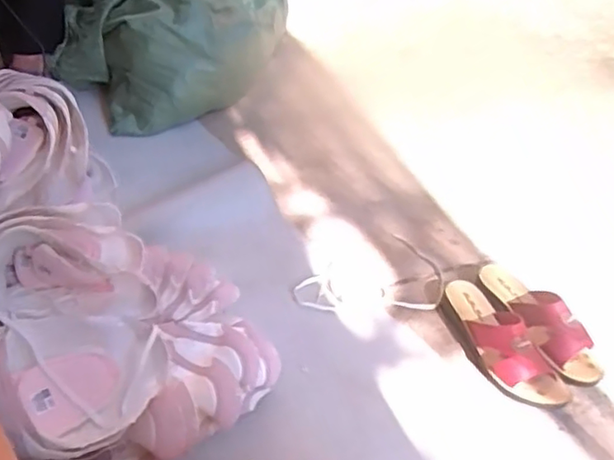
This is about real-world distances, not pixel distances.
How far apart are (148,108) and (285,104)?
344mm

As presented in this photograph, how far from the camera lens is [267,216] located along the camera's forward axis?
3.709 feet

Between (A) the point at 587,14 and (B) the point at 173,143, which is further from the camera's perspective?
(A) the point at 587,14

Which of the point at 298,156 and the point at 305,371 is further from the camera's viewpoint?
the point at 298,156

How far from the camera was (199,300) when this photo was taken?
84.7 centimetres

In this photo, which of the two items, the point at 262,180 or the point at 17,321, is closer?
the point at 17,321

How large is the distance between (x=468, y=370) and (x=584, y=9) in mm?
1392

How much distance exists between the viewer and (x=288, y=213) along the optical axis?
1154 millimetres

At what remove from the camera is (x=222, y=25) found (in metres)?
1.223

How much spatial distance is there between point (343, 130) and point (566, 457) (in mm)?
740

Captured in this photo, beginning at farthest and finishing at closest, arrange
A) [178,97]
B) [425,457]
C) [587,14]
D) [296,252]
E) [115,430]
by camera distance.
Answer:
[587,14] > [178,97] > [296,252] > [425,457] > [115,430]

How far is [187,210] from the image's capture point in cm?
111.1

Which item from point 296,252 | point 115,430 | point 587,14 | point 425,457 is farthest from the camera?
point 587,14

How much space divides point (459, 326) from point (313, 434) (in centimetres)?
30.1

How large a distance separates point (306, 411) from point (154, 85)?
69.1 cm

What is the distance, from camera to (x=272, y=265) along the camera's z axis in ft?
3.460

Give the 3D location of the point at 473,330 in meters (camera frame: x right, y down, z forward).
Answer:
(0.245, 0.153, 0.997)

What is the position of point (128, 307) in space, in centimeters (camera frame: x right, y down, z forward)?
(-21.9, 9.6, 71.2)

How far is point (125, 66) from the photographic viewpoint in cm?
120.9

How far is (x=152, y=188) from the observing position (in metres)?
1.127

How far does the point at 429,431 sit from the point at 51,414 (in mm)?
530

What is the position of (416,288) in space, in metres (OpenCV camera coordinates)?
(0.176, 0.096, 1.076)

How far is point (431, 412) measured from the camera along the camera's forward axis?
0.930 m
